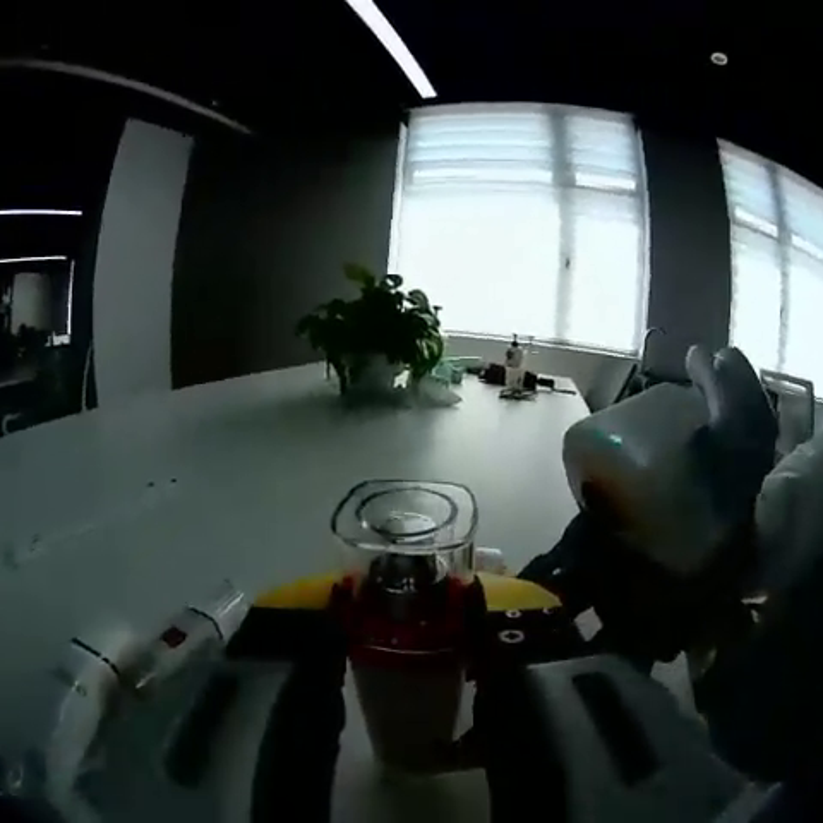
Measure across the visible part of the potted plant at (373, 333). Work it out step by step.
Physical span ≈ 30.5 cm
Edges: (339, 299), (419, 379)
Span in the image = √((419 - 339)² + (379 - 299)²) = 113 px
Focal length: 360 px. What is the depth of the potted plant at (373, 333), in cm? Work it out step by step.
Depth = focal length · physical span / span in the image = 360 · 30.5 / 113 = 97.2 cm
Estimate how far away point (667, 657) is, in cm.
9.0
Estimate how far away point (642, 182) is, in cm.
175.1
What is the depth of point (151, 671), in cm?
12.8
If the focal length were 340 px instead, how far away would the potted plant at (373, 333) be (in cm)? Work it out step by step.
Depth = focal length · physical span / span in the image = 340 · 30.5 / 113 = 91.8 cm
